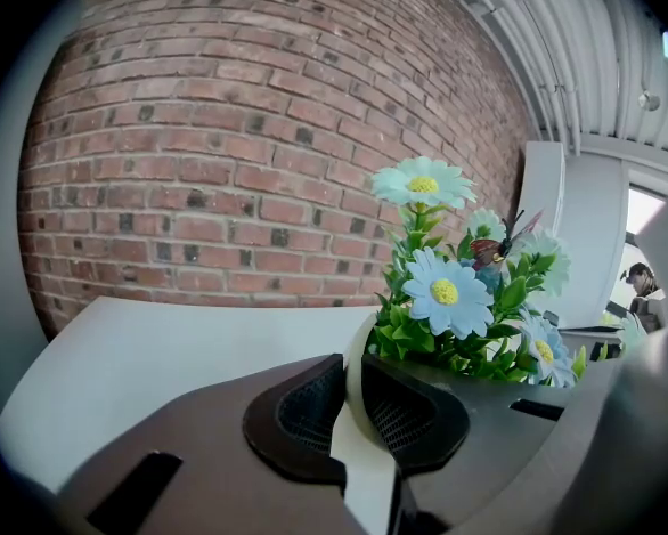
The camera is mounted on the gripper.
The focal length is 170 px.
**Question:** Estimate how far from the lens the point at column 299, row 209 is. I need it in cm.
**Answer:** ~38.2 cm.

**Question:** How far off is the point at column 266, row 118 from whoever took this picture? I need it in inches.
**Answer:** ~11.2 in.

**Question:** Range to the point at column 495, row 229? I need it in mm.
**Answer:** ~102 mm.

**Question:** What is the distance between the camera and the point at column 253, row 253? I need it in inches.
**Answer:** ~14.8 in.

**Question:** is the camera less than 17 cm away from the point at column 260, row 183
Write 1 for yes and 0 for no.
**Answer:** 0

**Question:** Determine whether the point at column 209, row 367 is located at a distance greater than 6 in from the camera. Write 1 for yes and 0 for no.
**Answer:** 1

